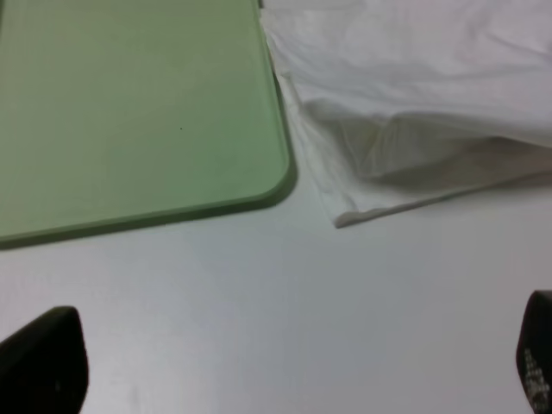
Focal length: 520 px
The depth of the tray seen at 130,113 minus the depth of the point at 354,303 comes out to 9.1 cm.
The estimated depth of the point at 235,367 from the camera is 34.5 cm.
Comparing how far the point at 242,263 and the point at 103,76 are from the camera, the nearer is the point at 242,263.
